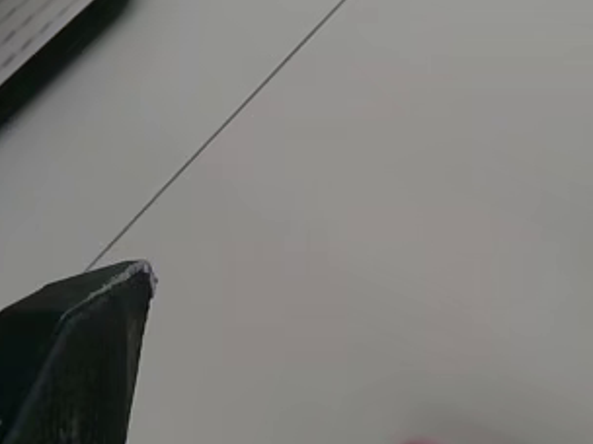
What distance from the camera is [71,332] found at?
0.249ft

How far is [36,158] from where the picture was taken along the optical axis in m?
0.38

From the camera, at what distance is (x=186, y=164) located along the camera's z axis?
361mm

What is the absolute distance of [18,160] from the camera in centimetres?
38.3

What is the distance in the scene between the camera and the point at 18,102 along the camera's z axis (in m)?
0.40

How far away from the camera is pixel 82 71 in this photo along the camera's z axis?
41.4cm

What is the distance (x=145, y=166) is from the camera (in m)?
0.36

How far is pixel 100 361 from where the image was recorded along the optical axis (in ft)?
0.27
